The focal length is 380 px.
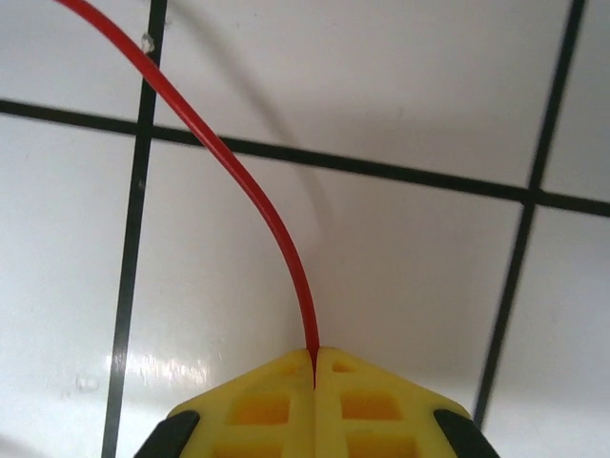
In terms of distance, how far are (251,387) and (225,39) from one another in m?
0.079

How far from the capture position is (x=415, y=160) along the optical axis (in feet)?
0.309

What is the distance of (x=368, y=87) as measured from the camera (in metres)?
0.092

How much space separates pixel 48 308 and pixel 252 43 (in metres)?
0.087

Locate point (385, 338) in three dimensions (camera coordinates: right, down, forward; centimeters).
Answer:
(2.1, 2.8, 10.0)

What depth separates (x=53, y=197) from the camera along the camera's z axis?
9.6cm

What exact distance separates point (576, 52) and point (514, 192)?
36 mm

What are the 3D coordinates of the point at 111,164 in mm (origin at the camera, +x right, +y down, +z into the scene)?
(-49, -17, 95)

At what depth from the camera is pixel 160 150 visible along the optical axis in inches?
3.72

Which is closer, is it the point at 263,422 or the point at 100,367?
the point at 263,422

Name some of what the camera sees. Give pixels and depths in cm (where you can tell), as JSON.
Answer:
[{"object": "red cable", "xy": [276, 229]}, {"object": "tiled table", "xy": [429, 239], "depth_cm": 9.7}]

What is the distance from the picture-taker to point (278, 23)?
0.296ft

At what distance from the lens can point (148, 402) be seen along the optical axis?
103 mm

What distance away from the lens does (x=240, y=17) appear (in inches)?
3.55

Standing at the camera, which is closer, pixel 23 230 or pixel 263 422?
pixel 263 422

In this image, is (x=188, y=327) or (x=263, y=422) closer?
(x=263, y=422)

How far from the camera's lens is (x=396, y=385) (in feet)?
0.236

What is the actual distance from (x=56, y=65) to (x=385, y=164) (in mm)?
85
